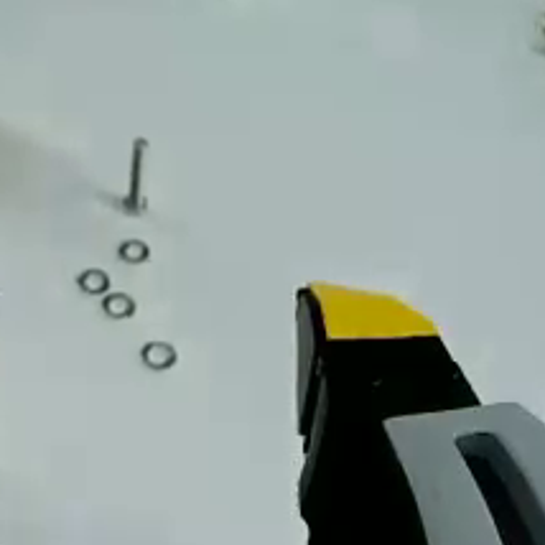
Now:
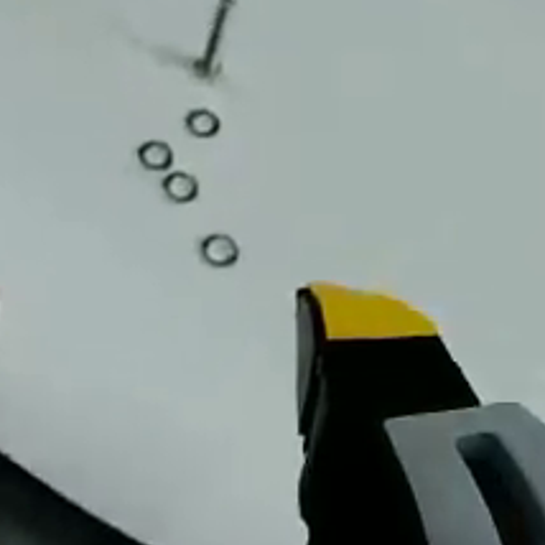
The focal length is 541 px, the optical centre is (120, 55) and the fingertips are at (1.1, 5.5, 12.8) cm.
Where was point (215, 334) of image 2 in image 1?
[162, 429]
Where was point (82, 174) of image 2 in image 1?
[28, 304]
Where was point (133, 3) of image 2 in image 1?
[69, 148]
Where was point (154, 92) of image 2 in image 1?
[88, 227]
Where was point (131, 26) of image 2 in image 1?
[67, 168]
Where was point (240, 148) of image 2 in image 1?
[173, 267]
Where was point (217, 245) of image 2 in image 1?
[156, 351]
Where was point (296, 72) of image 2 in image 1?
[218, 196]
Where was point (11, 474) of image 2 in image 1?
out of view
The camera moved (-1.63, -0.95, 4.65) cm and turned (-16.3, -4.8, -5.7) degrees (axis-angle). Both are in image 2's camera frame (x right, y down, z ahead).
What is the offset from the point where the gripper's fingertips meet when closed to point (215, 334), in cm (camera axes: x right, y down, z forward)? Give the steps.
Same point in image 1: (162, 429)
Lens distortion: too large to triangulate
Estimated depth ≈ 22.2 cm
Right of the camera ≈ 4.4 cm
Down from the camera ≈ 12.8 cm
From the fingertips = (right, down, depth) − fingertips = (4.4, 12.8, 22.2) − (1.1, 5.5, 12.8) = (3.3, 7.3, 9.4) cm
Is that point where the fingertips would close? no
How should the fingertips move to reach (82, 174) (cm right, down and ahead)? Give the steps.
Same point in image 1: (28, 304)
Lens distortion: too large to triangulate
Estimated depth ≈ 27.4 cm
Right of the camera = (x − centre x) × depth / focal length = (82 − 120) × 27.4 / 541 = -1.9 cm
Down from the camera = (y − centre y) × depth / focal length = (174 − 55) × 27.4 / 541 = 6.0 cm
From the fingertips = (right, down, depth) − fingertips = (-1.9, 6.0, 27.4) − (1.1, 5.5, 12.8) = (-3.0, 0.5, 14.6) cm
Is that point where the fingertips would close? no
